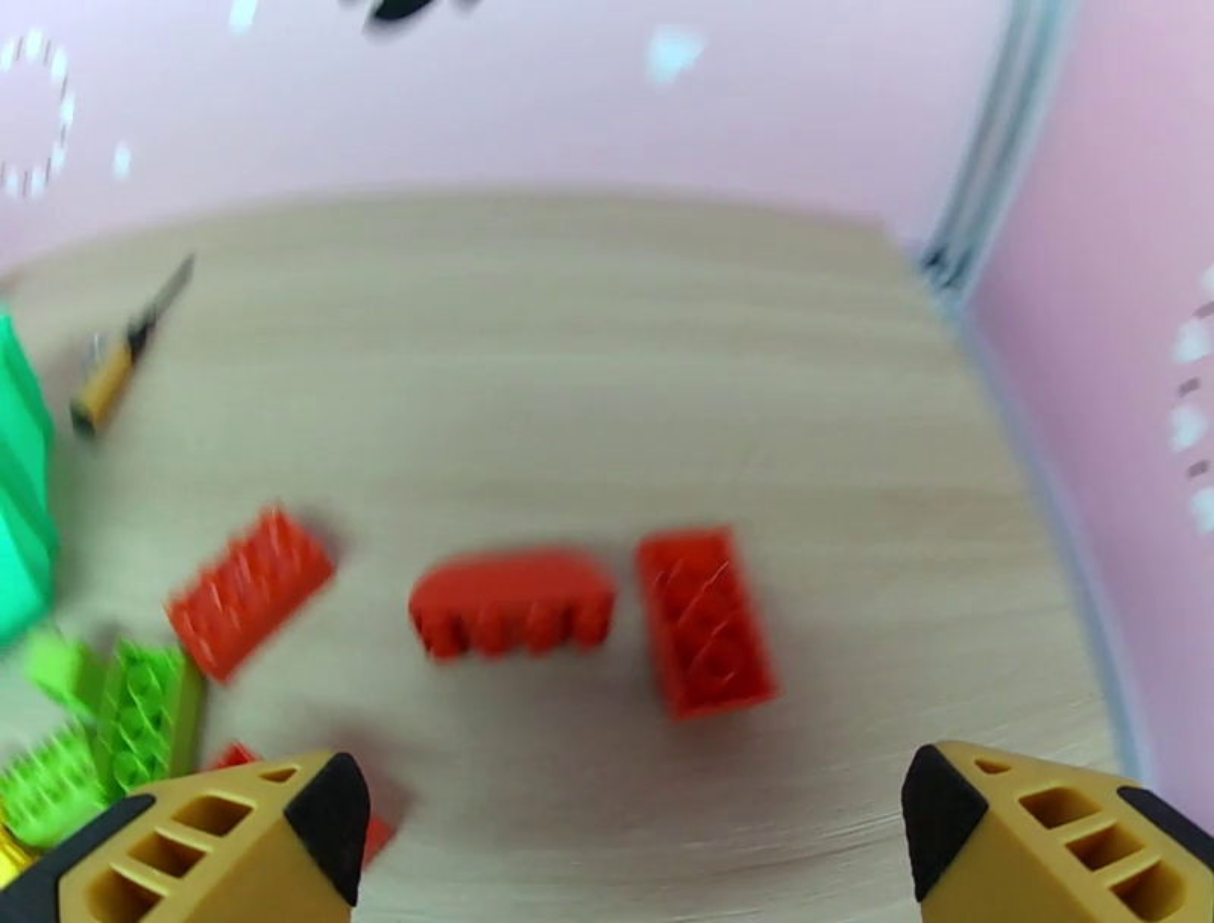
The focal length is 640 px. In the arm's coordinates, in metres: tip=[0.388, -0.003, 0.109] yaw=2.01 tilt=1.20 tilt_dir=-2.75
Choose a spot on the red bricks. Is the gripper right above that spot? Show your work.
Red bricks: pixel (513, 600)
Spot straight below the gripper: (599, 862)
Gap right in the image ≈ -0.029 m
Gap up in the image ≈ 0.073 m
Image right, in the arm's axes = (cos(yaw), sin(yaw)) = (cos(2.01), sin(2.01)) = (-0.425, 0.905)
Image up, in the arm's axes = (-sin(yaw), cos(yaw)) = (-0.905, -0.425)
Move = gap right * image right + gap up * image up = -0.029 * (-0.425, 0.905) + 0.073 * (-0.905, -0.425) = (-0.054, -0.057) m
Target = tip + move = (0.388, -0.003) + (-0.054, -0.057) = (0.334, -0.060) m
Length of the move = sqrt((-0.054)^2 + (-0.057)^2) = 0.079 m
Lined up (within 0.02 m)? 0.079 >= 0.02, so no
